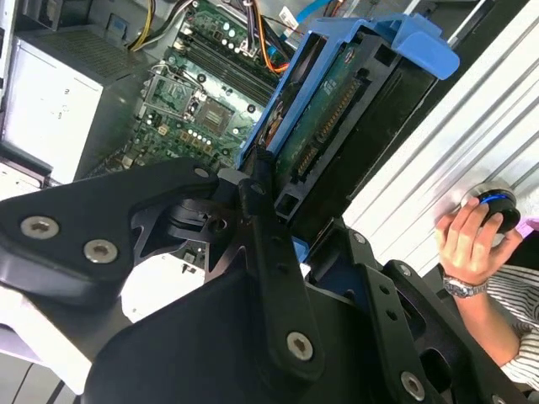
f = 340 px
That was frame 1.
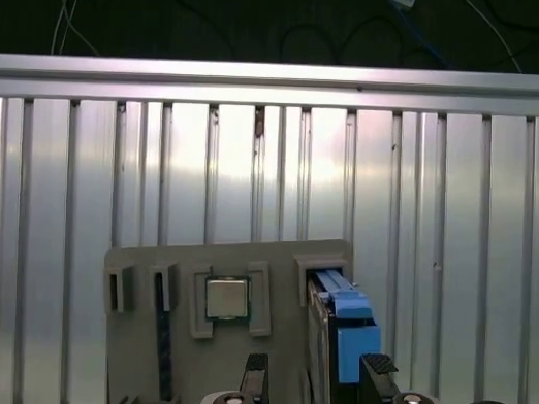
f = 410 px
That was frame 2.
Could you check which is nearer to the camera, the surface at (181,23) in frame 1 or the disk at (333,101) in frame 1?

It's the disk at (333,101) in frame 1.

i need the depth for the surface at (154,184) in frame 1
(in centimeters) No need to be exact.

About 10 centimeters.

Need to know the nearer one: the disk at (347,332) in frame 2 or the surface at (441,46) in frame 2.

That's the disk at (347,332) in frame 2.

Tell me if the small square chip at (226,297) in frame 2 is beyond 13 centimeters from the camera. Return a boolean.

true

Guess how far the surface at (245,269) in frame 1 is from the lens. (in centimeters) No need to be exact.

The surface at (245,269) in frame 1 sits about 9 centimeters away.

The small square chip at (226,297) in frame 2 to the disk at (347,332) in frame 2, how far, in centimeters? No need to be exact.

That's roughly 16 centimeters.

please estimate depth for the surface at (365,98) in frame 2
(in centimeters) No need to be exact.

It's about 35 centimeters away.

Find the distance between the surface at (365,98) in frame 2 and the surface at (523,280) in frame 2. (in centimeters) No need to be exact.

approx 21 centimeters

